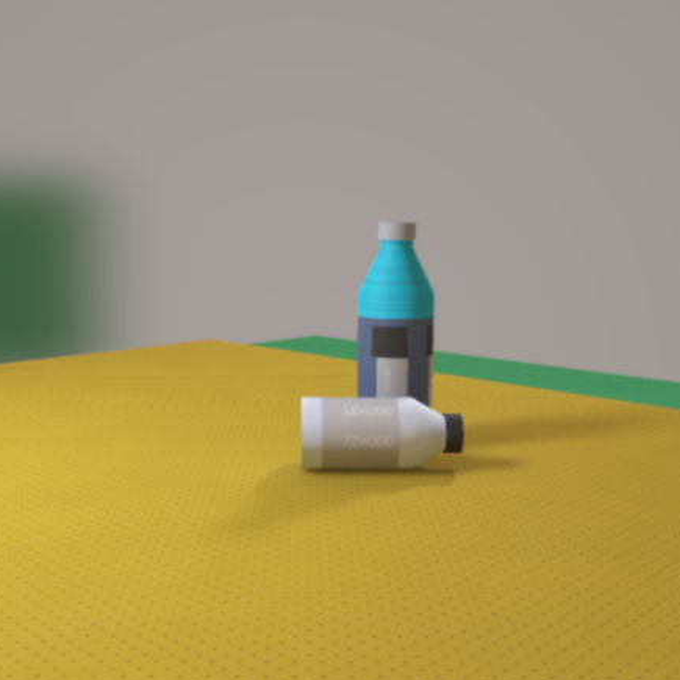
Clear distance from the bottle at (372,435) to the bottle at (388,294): 0.9 centimetres
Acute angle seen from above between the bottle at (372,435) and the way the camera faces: 88 deg
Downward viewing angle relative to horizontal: 8 deg
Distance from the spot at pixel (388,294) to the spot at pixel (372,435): 11.8 centimetres
